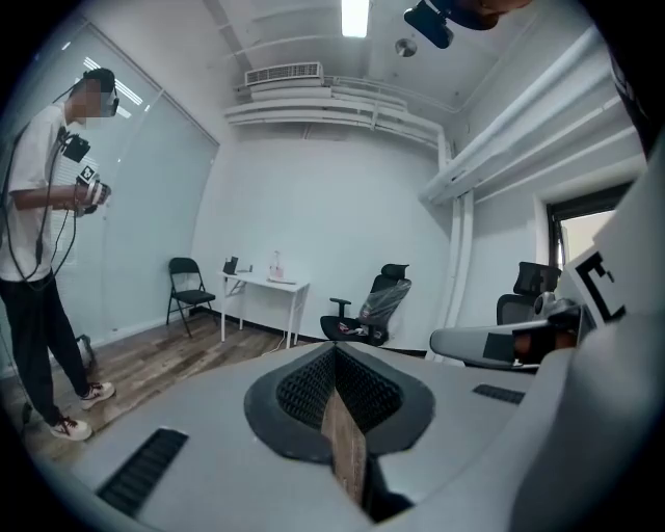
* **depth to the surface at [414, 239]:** 6 ft
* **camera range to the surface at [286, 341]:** 6 ft
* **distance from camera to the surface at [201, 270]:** 6 ft
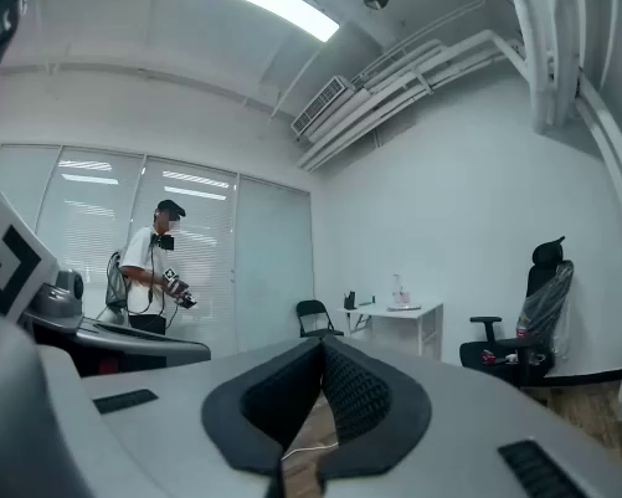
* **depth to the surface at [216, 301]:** 6 ft
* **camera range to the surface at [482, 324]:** 4 ft
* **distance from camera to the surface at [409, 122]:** 6 ft
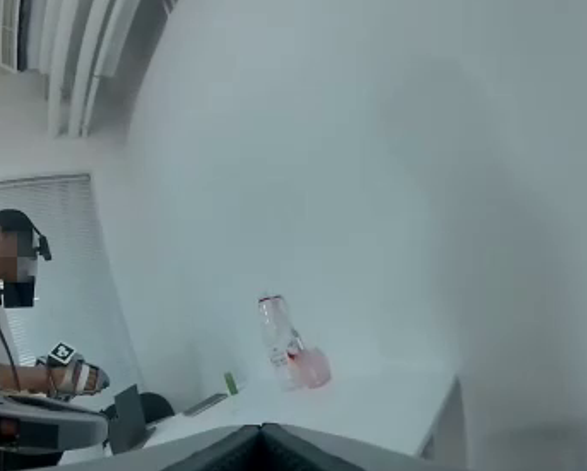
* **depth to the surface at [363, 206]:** 2 ft
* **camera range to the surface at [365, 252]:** 2 ft
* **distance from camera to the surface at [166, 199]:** 4 ft
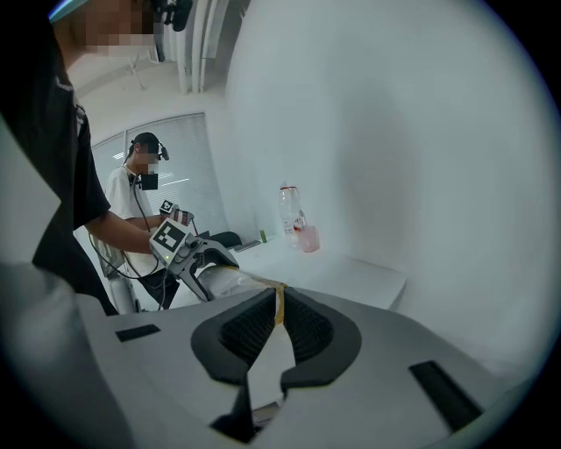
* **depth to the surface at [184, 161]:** 4 ft
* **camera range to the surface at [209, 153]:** 5 ft
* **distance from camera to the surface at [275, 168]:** 2 ft
